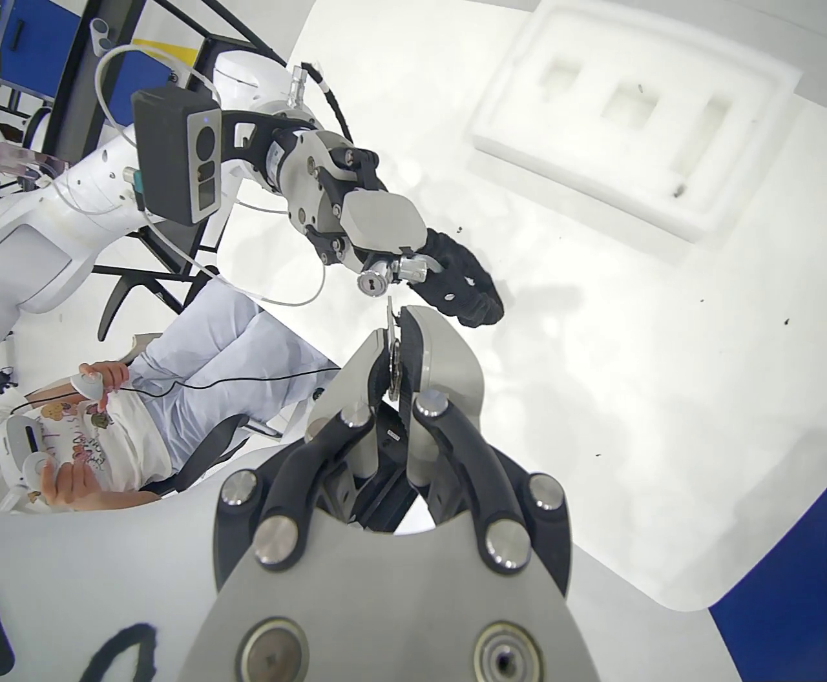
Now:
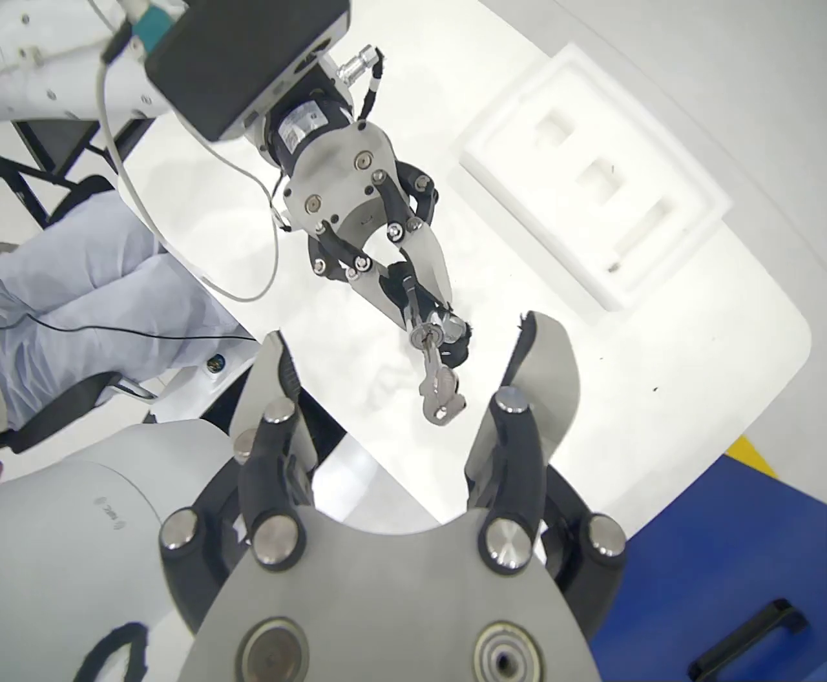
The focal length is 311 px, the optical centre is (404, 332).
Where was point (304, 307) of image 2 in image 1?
[368, 324]
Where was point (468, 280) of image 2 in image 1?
[514, 257]
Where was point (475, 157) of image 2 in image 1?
[484, 135]
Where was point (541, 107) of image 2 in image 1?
[540, 60]
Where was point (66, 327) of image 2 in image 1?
[203, 385]
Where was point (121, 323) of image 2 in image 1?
[240, 373]
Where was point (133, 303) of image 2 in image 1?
[246, 356]
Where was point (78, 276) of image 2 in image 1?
[207, 344]
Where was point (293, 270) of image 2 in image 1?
[353, 294]
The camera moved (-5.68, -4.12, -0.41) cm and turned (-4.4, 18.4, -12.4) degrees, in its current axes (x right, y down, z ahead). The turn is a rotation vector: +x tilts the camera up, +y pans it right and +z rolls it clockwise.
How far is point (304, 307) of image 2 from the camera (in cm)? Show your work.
In image 1: (368, 324)
Lens distortion: small
Without the rotation = (368, 324) rotated by (4.4, -18.4, 12.4) degrees = (265, 278)
Parallax in x = 265 - 304 = -39 px
Pixels from centre = 265 - 404 = -139 px
Depth = (focal length * move right - pixels from centre * move ahead) / parallax = (311 * (-5.68) - (-139) * (-0.41)) / (-39) = (-1766.48 - 56.99) / (-39) = -1823.47 / (-39) = 46.8 cm
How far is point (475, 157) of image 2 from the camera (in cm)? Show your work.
In image 1: (484, 135)
Lens distortion: too large to triangulate
Estimated depth ≈ 39.3 cm
